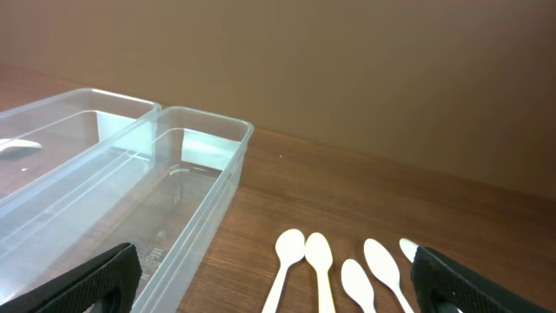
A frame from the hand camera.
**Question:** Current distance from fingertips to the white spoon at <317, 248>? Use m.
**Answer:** 0.275 meters.

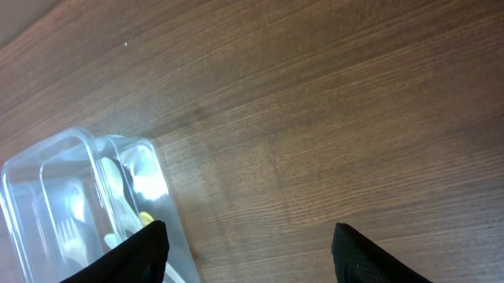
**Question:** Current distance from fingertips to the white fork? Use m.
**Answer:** 0.392 meters.

